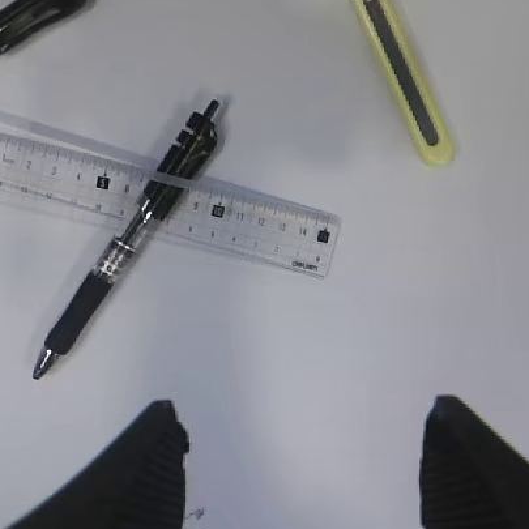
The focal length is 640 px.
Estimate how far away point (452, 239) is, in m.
0.301
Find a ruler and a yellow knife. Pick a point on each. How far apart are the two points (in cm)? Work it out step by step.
Ruler: pixel (148, 195), depth: about 28.1 cm
Yellow knife: pixel (401, 72), depth: about 28.6 cm
Offset in the image plane: about 12.4 cm
Depth offset = 28.6 - 28.1 = 0.5 cm
Straight-line distance = sqrt(offset in the image plane^2 + depth offset^2) = sqrt(12.4^2 + 0.5^2) = 12.4 cm
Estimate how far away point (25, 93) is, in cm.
28.4
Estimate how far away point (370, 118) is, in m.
0.293
